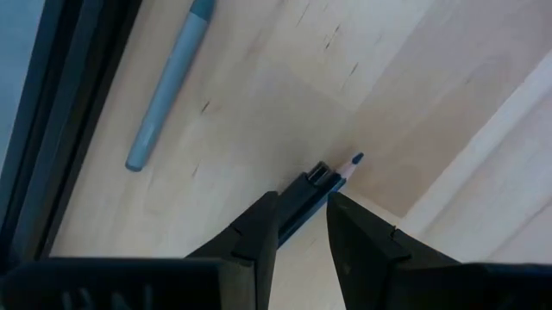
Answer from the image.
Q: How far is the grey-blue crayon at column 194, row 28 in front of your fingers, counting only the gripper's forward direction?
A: It's 2.3 cm.
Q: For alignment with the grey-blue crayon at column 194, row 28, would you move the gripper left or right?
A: Left, as far as I can tell.
